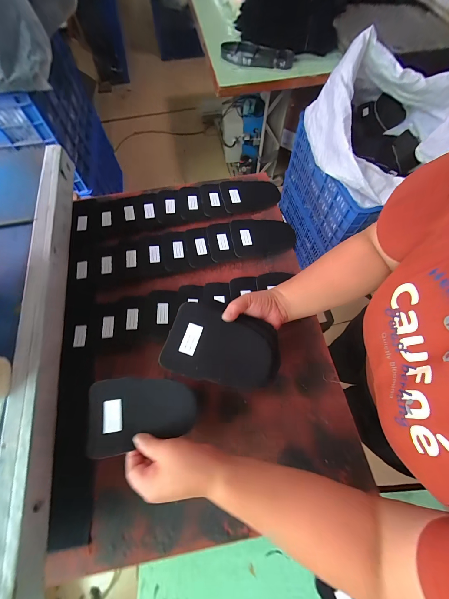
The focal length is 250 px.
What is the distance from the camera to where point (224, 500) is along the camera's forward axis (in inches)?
11.07

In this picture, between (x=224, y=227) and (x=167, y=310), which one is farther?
(x=224, y=227)

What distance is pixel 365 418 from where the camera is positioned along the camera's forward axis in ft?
2.343

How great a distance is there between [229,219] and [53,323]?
1.321ft

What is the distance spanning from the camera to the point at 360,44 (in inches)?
29.86

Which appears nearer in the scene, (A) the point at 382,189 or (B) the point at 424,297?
(B) the point at 424,297

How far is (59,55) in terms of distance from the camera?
0.985 meters

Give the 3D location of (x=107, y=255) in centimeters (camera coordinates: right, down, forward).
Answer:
(-25.2, -9.5, 53.2)

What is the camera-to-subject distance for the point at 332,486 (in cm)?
30.3

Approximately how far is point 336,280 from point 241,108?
1.392 m

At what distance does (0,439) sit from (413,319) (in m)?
0.493

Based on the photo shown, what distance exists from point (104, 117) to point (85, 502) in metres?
2.427

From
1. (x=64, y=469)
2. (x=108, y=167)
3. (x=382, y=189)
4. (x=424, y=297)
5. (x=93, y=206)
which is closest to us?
(x=424, y=297)

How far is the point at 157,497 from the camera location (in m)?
0.287

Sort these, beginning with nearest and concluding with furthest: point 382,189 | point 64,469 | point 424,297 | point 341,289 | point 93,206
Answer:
point 424,297 → point 341,289 → point 64,469 → point 93,206 → point 382,189

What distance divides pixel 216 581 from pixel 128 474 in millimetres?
273

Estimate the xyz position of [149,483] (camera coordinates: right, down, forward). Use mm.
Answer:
(-89, 217, 291)

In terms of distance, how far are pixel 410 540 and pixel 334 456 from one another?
152 mm

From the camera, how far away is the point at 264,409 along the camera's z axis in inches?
16.61

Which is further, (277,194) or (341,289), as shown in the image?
(277,194)

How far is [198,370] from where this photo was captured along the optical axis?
332 mm

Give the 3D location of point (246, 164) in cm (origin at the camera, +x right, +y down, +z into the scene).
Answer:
(13.9, -85.4, 156.3)

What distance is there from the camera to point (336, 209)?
3.242ft
